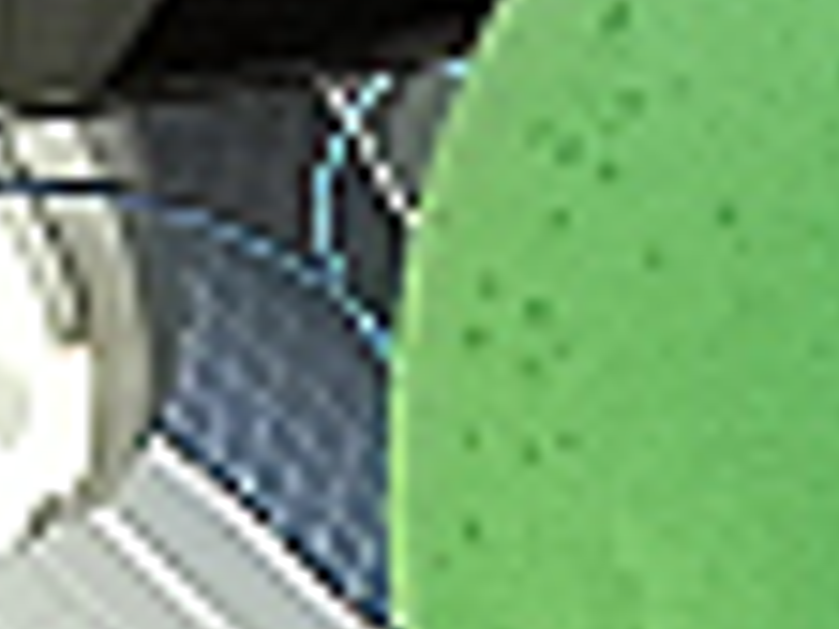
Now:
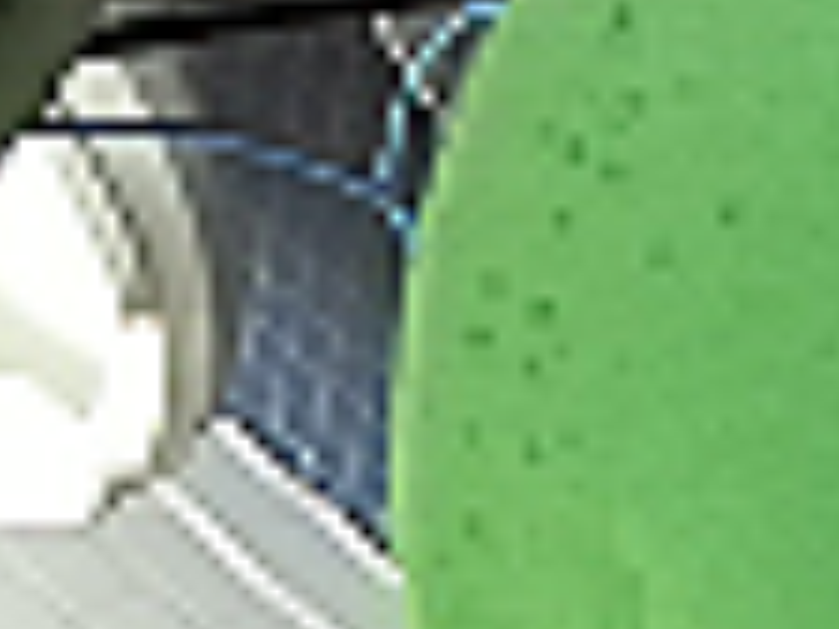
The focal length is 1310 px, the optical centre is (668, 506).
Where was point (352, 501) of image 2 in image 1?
[292, 530]
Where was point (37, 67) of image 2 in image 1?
out of view
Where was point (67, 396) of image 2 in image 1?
out of view
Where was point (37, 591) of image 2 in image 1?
out of view
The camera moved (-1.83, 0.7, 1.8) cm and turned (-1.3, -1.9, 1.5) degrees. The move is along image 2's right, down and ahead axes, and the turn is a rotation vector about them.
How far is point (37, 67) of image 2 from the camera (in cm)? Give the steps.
Same point in image 1: out of view, so can't triangulate
Estimated depth ≈ 13.7 cm
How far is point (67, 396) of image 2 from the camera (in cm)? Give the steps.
Same point in image 1: out of view, so can't triangulate
Estimated depth ≈ 78.0 cm
